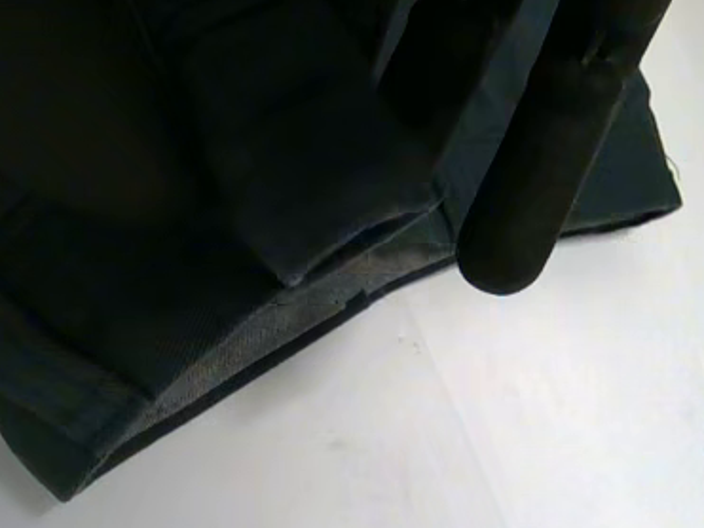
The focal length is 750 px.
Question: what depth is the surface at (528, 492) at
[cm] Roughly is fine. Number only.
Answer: 25

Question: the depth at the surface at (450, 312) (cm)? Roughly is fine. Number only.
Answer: 25

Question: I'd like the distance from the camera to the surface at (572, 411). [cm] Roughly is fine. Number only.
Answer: 28

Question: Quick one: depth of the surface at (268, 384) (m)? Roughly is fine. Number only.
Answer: 0.19

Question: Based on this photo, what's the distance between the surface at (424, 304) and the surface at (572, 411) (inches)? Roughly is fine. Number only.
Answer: 3

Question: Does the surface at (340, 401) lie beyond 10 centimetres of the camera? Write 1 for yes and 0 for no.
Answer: 1

